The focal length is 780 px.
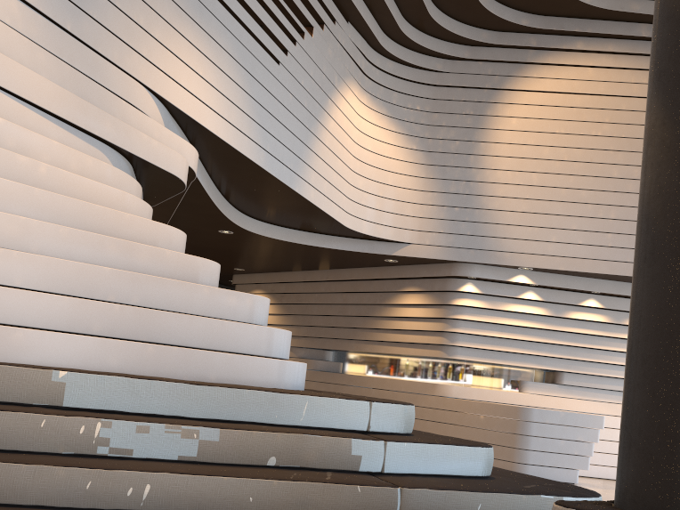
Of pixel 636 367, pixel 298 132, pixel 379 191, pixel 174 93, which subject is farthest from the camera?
pixel 379 191

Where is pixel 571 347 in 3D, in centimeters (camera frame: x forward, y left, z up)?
(1107, -323, -130)

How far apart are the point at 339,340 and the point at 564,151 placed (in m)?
4.43

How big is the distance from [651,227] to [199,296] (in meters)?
2.51

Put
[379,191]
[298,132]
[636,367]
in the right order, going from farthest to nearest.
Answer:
[379,191] > [298,132] > [636,367]

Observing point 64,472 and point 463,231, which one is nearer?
point 64,472

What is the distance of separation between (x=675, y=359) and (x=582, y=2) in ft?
28.7

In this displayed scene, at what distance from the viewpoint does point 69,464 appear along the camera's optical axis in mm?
3016

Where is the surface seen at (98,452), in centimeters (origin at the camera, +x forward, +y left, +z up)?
(325, 103, -84)

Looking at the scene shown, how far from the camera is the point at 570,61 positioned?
10.6 meters

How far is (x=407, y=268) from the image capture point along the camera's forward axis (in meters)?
11.3

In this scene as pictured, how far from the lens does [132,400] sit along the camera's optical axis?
3.51m

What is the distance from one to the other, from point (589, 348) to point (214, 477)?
355 inches

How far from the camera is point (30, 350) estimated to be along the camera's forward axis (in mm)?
3483

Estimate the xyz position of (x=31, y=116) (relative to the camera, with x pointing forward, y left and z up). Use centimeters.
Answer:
(441, 174, 78)

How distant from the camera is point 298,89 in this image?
8.16 metres

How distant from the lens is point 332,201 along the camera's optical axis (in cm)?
936

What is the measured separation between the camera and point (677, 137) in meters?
2.46

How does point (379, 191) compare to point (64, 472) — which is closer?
point (64, 472)

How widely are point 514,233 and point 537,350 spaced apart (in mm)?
1774

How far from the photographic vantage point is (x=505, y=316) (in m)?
10.8

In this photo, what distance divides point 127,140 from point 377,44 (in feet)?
18.5

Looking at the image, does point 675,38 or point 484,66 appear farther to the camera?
point 484,66
